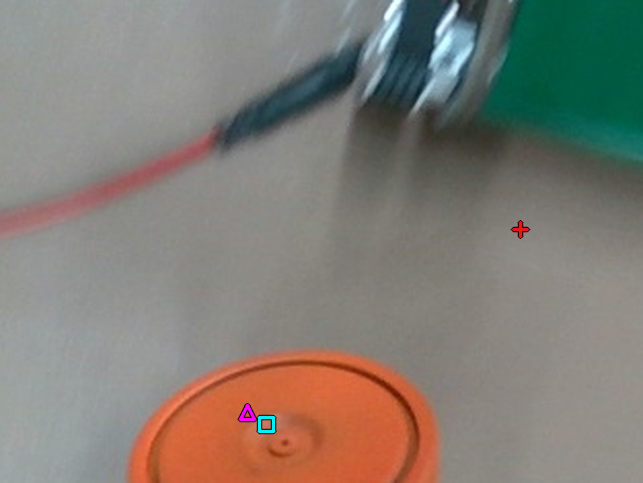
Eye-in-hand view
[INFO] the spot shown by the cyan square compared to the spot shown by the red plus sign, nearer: the spot shown by the cyan square
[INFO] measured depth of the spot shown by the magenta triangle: 13 cm
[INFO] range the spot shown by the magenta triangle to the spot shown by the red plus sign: 16 cm
